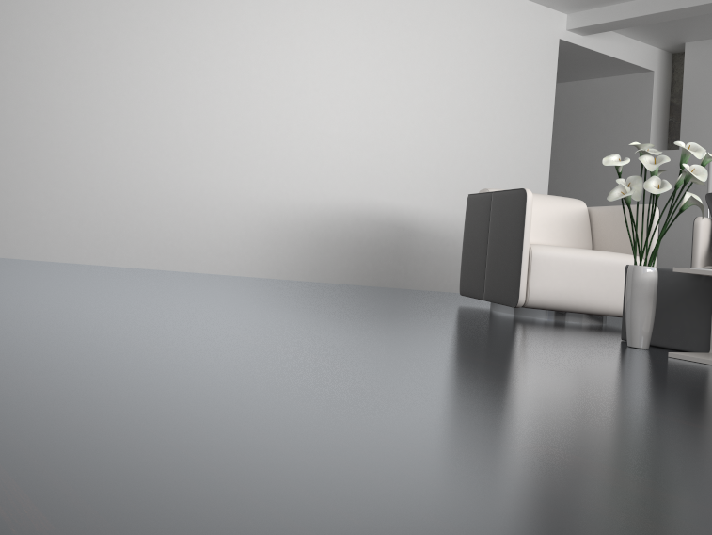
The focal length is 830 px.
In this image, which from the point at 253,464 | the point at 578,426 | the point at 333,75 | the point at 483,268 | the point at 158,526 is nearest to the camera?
the point at 158,526

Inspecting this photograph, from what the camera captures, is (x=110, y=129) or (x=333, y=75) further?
(x=333, y=75)

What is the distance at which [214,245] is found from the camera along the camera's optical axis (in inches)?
209

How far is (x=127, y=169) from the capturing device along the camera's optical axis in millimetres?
4895

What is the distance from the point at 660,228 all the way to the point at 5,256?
585 cm

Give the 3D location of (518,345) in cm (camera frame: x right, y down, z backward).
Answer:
(54, 25, -286)

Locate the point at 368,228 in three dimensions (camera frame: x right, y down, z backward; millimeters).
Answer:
(88, -284, -6028)

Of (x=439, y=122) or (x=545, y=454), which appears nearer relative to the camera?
(x=545, y=454)

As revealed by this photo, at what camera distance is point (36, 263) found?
14.4 feet

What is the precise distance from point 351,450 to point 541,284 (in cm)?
331

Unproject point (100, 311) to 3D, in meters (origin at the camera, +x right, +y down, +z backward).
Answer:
(-0.75, 0.13, -2.44)

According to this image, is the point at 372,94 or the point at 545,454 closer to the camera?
the point at 545,454

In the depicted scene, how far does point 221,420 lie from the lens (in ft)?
3.98

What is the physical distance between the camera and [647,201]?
801 cm

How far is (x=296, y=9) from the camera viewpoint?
5.50 m

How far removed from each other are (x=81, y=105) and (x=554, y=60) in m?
4.21

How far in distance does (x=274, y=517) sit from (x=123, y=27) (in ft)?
14.7

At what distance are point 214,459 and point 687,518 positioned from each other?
1.78 feet

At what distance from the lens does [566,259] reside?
4.33 m

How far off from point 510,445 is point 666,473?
0.21 meters

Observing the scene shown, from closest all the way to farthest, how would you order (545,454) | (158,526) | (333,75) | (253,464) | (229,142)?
(158,526) → (253,464) → (545,454) → (229,142) → (333,75)

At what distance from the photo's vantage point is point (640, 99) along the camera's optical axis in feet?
26.6

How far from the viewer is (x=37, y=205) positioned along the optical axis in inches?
181
